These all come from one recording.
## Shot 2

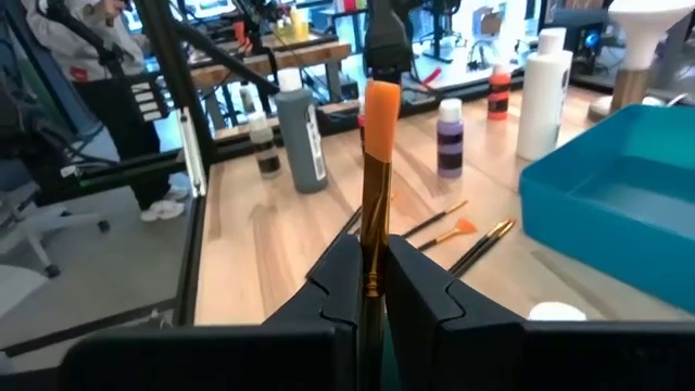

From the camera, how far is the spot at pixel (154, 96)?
Approximately 1.52 metres
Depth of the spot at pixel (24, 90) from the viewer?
Approximately 0.54 metres
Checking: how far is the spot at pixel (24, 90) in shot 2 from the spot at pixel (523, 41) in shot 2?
Approximately 4.72 metres
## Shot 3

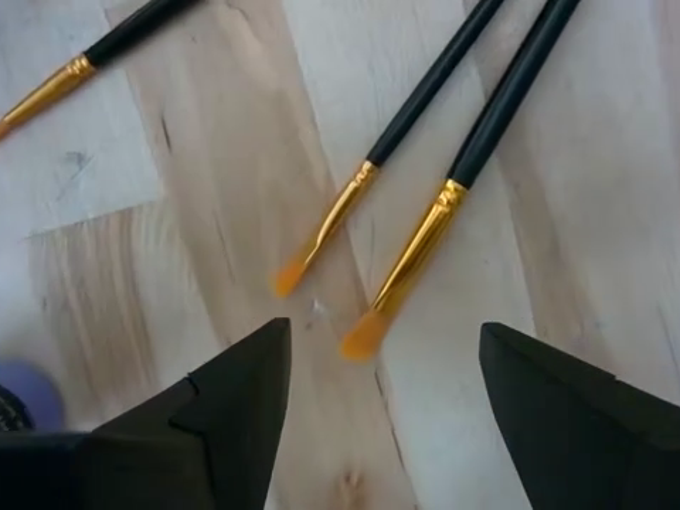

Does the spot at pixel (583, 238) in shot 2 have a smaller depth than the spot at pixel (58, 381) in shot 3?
Nope
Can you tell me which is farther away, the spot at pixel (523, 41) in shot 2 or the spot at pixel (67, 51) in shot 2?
The spot at pixel (523, 41) in shot 2
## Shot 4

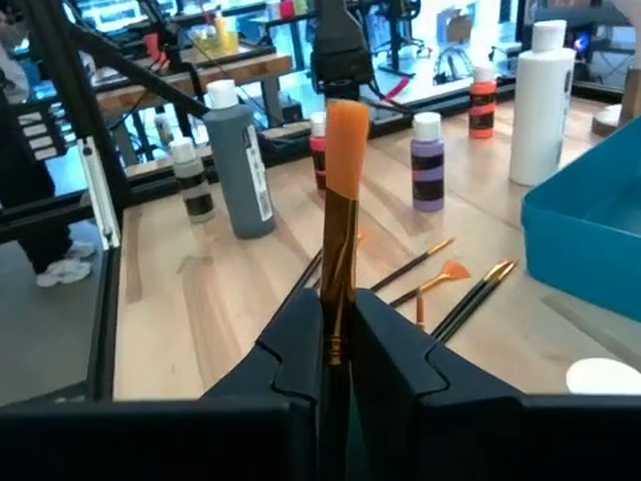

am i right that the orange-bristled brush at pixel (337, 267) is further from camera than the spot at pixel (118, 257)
Nope
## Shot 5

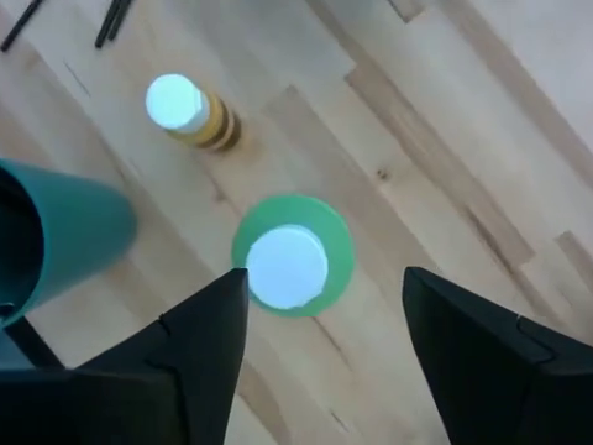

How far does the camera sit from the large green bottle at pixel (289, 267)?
Approximately 0.13 metres
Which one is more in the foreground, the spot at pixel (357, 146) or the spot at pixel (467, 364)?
The spot at pixel (467, 364)
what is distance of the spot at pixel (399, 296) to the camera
Approximately 0.29 metres
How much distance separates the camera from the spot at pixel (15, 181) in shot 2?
Approximately 1.69 metres
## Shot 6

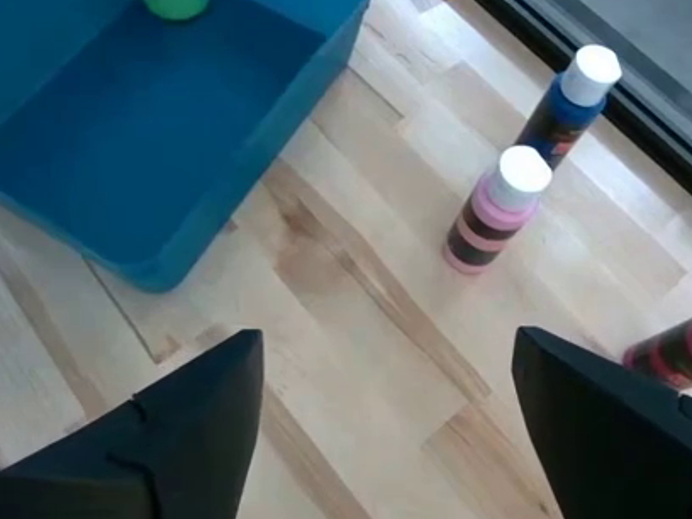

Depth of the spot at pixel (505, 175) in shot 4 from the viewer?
Approximately 0.52 metres
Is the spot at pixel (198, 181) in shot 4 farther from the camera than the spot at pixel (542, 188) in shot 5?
Yep
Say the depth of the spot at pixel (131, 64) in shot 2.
Approximately 1.54 metres
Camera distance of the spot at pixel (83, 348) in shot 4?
Approximately 1.57 metres
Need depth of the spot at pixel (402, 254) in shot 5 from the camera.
Approximately 0.29 metres
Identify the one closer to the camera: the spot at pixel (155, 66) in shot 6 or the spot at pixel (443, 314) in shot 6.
The spot at pixel (443, 314) in shot 6
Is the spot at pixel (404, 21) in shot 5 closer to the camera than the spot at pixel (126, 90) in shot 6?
Yep
